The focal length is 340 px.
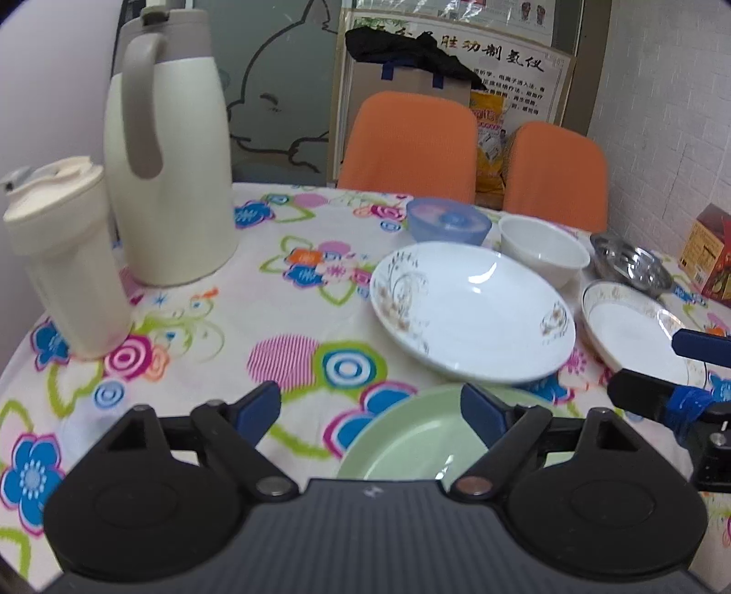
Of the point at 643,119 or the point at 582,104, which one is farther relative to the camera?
the point at 582,104

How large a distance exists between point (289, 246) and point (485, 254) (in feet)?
0.699

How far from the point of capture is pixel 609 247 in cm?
40.2

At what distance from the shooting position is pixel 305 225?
1.354 ft

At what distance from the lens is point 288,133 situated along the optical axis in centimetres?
134.0

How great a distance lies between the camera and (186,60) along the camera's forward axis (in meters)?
0.190

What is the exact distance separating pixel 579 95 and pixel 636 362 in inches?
54.44

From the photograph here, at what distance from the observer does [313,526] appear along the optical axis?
4.8 centimetres

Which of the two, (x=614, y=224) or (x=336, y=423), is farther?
(x=614, y=224)

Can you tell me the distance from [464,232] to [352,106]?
968mm

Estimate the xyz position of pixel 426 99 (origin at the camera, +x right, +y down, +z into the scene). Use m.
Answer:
(0.134, -0.564, 0.812)

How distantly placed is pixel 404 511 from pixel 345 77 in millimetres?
1340

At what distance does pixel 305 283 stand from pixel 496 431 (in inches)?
9.62

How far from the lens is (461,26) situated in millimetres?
974

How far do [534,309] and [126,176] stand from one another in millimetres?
384

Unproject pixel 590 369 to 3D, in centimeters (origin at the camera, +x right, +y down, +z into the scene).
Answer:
(19.4, 5.9, 26.3)

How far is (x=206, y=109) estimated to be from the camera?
9.03 inches

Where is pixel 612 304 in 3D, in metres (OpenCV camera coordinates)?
(0.272, 0.001, 0.328)

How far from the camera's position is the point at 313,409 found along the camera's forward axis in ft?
0.699

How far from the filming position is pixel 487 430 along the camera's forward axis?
117mm

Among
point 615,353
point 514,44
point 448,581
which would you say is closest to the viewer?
point 448,581

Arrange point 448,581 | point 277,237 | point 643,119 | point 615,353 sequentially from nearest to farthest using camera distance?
1. point 448,581
2. point 615,353
3. point 277,237
4. point 643,119
